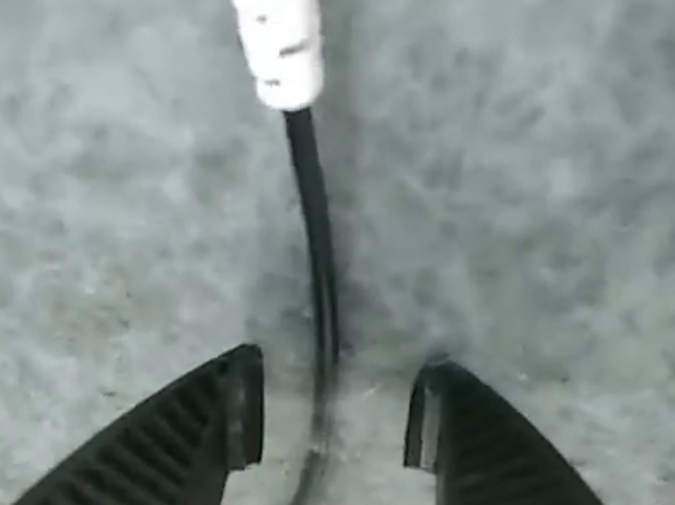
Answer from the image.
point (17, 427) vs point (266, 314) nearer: point (266, 314)
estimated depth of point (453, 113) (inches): 3.6
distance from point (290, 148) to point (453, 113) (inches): 0.8
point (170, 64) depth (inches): 3.5
